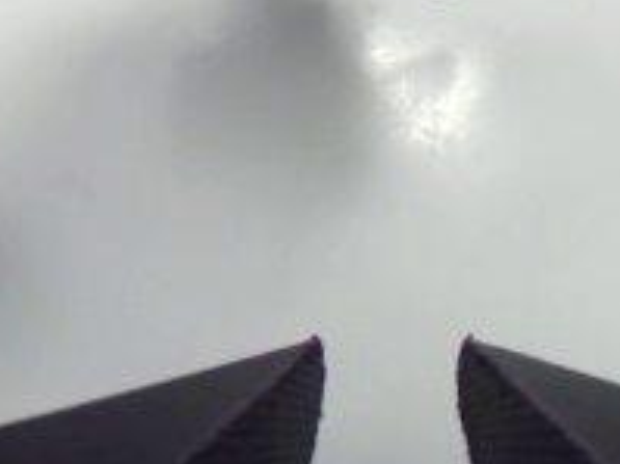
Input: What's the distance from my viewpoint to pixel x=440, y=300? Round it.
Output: About 19 cm.
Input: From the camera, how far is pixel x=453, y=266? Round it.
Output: About 19 cm.
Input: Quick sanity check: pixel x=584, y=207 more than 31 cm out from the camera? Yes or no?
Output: No.
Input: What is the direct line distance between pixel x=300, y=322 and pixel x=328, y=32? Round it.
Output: About 10 cm.
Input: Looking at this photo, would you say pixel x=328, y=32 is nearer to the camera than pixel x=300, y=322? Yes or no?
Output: No.
